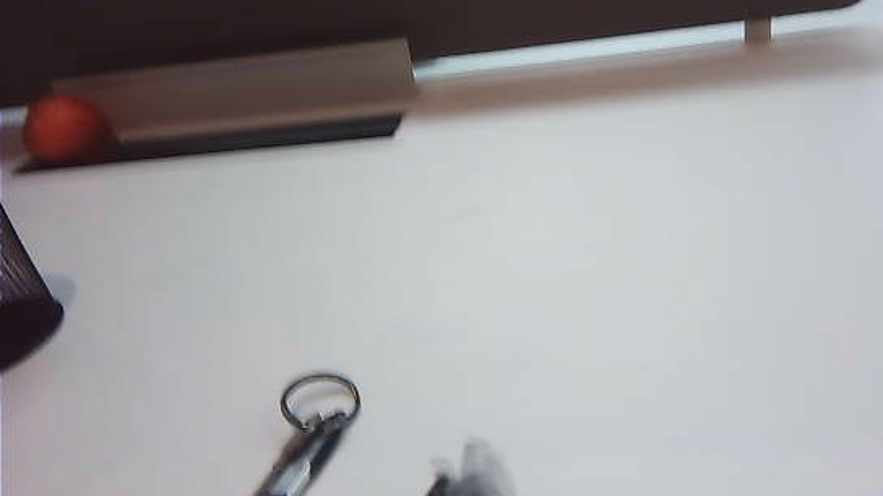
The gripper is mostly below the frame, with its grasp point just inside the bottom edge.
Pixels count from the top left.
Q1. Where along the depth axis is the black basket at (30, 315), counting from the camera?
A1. 44.0 centimetres

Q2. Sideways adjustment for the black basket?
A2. left 29.3 centimetres

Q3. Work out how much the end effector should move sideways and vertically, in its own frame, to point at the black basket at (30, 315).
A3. left 29.3 centimetres and down 20.6 centimetres

